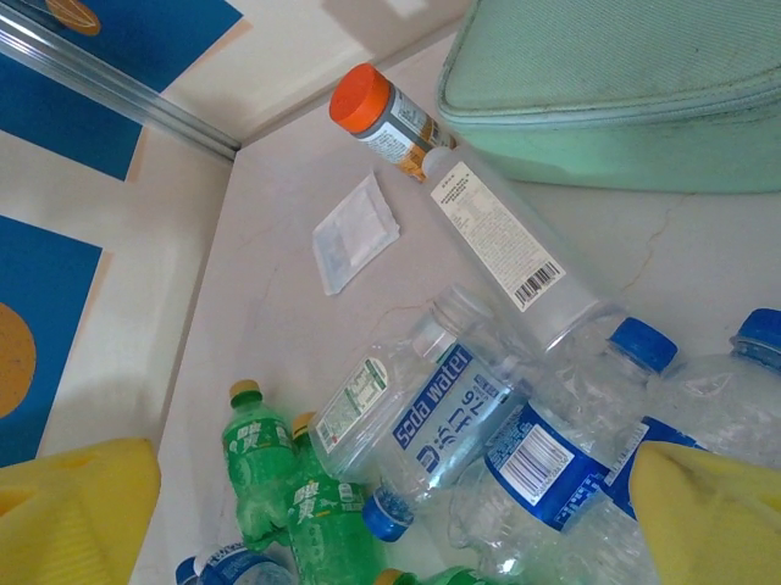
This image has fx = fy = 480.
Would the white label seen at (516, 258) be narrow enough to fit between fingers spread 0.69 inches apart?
Nope
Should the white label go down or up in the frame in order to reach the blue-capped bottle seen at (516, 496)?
down
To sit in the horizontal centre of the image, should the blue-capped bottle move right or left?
left
